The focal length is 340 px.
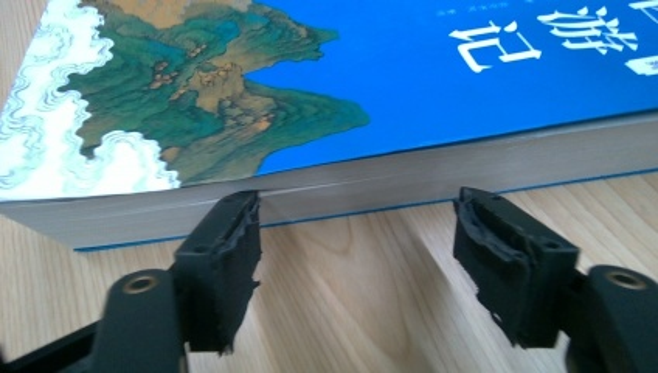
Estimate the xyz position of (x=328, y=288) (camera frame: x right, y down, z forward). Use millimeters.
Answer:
(0, 33, 111)

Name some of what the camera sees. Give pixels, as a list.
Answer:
- book [435,86]

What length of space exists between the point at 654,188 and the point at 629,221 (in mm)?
19

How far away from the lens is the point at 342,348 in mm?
103

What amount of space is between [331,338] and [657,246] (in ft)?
0.387

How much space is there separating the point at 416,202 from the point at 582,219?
62mm

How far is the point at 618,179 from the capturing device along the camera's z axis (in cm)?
12.9

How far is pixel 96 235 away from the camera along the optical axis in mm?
99

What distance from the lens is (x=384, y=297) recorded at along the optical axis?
11.0 cm

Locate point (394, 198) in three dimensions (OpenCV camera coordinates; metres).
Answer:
(0.023, 0.004, 0.119)

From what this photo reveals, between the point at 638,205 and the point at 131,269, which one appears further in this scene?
the point at 638,205

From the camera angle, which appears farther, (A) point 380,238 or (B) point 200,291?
(A) point 380,238

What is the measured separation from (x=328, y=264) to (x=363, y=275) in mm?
12

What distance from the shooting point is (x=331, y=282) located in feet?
0.368

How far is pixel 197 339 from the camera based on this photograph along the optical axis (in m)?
0.067

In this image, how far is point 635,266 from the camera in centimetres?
11.4

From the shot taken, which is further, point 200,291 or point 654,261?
point 654,261

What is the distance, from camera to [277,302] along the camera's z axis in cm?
10.9
